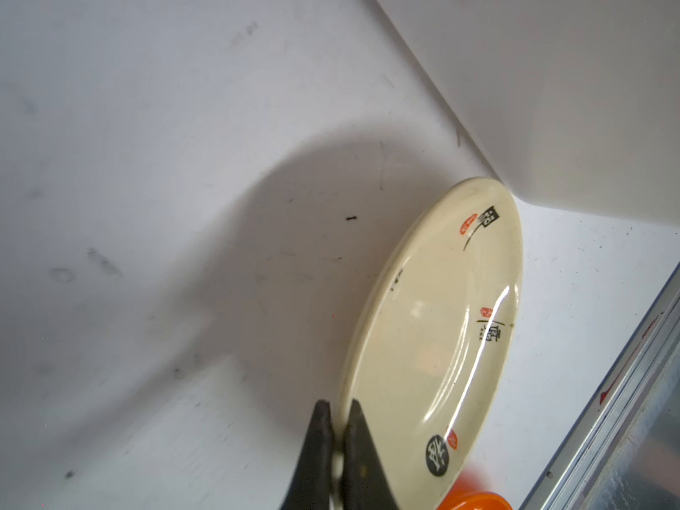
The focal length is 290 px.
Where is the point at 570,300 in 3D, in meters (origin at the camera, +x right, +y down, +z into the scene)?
(0.176, 0.032, 0.223)

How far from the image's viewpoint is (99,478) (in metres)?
0.100

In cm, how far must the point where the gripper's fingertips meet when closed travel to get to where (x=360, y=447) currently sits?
2.4

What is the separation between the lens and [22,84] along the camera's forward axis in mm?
72

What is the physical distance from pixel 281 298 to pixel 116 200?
0.205 ft

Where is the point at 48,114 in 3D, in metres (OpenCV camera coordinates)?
(-0.078, -0.035, 0.075)

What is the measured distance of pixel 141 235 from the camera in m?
0.090

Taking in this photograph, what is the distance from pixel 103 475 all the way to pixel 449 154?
0.606 feet

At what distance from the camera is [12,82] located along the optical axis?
71 millimetres

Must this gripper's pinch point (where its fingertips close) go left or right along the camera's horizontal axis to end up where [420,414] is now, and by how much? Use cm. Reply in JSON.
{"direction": "right", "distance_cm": 4.5}

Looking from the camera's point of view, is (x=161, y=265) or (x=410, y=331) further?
(x=410, y=331)

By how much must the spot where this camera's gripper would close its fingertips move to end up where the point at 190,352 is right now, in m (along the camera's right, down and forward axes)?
(-0.053, -0.016, 0.010)

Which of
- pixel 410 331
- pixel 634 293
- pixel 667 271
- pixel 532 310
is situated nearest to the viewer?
pixel 410 331

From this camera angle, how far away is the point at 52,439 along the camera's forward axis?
0.301 feet

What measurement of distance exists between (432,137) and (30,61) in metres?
0.136

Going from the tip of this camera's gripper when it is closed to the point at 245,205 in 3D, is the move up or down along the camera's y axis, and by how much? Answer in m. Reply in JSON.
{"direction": "up", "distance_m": 0.065}

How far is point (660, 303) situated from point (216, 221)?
45.6 cm

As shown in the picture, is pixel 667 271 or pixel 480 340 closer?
pixel 480 340

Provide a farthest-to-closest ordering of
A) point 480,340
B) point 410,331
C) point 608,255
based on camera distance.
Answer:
point 608,255, point 480,340, point 410,331

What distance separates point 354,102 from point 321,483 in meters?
0.113

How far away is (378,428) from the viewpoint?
0.131 metres

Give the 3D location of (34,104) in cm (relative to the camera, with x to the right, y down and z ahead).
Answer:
(-8.0, -3.7, 7.3)

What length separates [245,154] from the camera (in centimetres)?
9.7

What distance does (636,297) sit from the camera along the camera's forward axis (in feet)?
0.928

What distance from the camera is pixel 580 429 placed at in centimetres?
29.3

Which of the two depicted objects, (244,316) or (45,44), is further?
(244,316)
